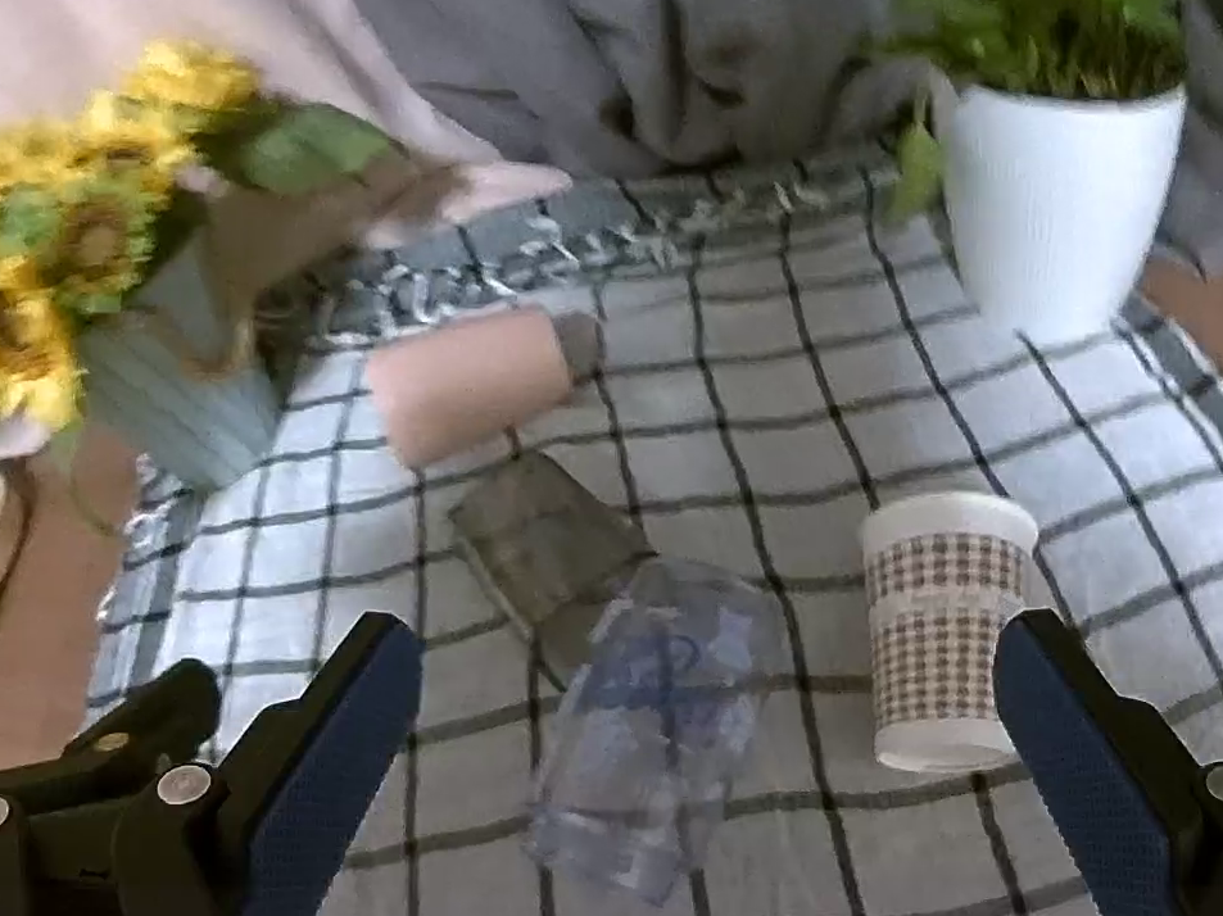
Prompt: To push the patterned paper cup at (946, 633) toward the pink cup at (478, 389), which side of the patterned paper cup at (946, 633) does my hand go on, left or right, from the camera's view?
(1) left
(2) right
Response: (2)

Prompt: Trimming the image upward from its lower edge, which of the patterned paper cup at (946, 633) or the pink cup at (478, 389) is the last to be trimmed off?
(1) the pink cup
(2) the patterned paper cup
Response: (1)

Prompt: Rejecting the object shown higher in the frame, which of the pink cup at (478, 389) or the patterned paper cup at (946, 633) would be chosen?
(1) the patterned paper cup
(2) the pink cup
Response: (1)

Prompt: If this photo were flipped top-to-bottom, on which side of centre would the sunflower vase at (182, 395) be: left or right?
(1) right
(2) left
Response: (2)

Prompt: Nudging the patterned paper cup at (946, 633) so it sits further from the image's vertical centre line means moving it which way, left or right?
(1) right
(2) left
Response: (1)

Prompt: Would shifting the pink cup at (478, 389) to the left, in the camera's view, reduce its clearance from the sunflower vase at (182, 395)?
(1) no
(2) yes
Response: (2)

